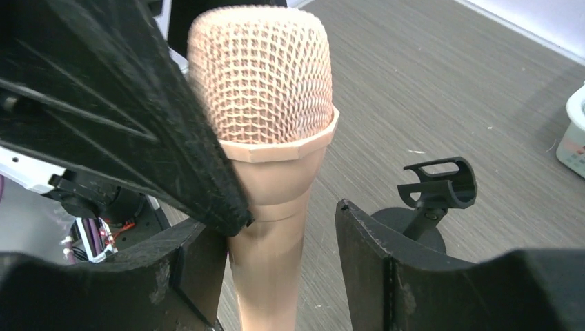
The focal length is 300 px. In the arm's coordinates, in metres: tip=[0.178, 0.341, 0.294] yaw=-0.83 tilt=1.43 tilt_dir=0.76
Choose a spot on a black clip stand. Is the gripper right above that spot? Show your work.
Black clip stand: pixel (448, 189)
Spot straight below the gripper: (282, 205)
Gap right in the image: about 0.105 m
Gap up in the image: about 0.032 m
Image right, in the arm's axes = (cos(yaw), sin(yaw)) = (cos(-0.83), sin(-0.83)) = (0.675, -0.738)
Image up, in the arm's axes = (-sin(yaw), cos(yaw)) = (0.738, 0.675)
Move = gap right * image right + gap up * image up = 0.105 * (0.675, -0.738) + 0.032 * (0.738, 0.675) = (0.094, -0.056) m
Target = tip + move = (0.178, 0.341) + (0.094, -0.056) = (0.272, 0.285) m
Length of the move = sqrt(0.094^2 + (-0.056)^2) = 0.109 m
Lined up (within 0.02 m)? 0.109 >= 0.02, so no
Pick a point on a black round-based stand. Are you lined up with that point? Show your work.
Black round-based stand: pixel (394, 216)
Spot straight below the gripper: (282, 205)
Gap right in the image: about 0.113 m
Gap up in the image: about 0.093 m, after correcting for the viewing angle (in raw pixels, the point is below the landing spot)
Image right, in the arm's axes = (cos(yaw), sin(yaw)) = (cos(-0.83), sin(-0.83)) = (0.675, -0.738)
Image up, in the arm's axes = (-sin(yaw), cos(yaw)) = (0.738, 0.675)
Move = gap right * image right + gap up * image up = 0.113 * (0.675, -0.738) + 0.093 * (0.738, 0.675) = (0.145, -0.021) m
Target = tip + move = (0.178, 0.341) + (0.145, -0.021) = (0.323, 0.320) m
Length of the move = sqrt(0.145^2 + (-0.021)^2) = 0.147 m
Lined up (within 0.02 m)? 0.147 >= 0.02, so no
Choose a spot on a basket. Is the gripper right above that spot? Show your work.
Basket: pixel (571, 146)
Spot straight below the gripper: (282, 205)
Gap right in the image: about 0.342 m
Gap up in the image: about 0.160 m
Image right, in the arm's axes = (cos(yaw), sin(yaw)) = (cos(-0.83), sin(-0.83)) = (0.675, -0.738)
Image up, in the arm's axes = (-sin(yaw), cos(yaw)) = (0.738, 0.675)
Move = gap right * image right + gap up * image up = 0.342 * (0.675, -0.738) + 0.160 * (0.738, 0.675) = (0.349, -0.144) m
Target = tip + move = (0.178, 0.341) + (0.349, -0.144) = (0.527, 0.197) m
Length of the move = sqrt(0.349^2 + (-0.144)^2) = 0.378 m
Lined up (within 0.02 m)? 0.378 >= 0.02, so no
